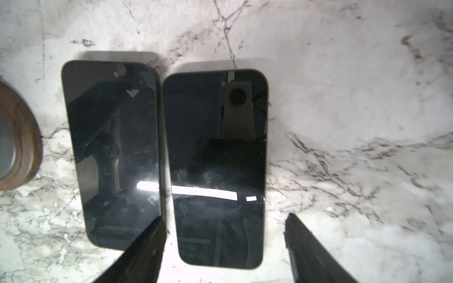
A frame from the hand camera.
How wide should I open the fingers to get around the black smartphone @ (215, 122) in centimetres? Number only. 7.0
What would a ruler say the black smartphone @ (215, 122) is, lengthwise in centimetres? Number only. 14.5
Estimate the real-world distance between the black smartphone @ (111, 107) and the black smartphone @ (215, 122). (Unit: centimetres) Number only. 7.5
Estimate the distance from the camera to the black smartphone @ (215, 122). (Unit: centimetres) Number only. 10.9
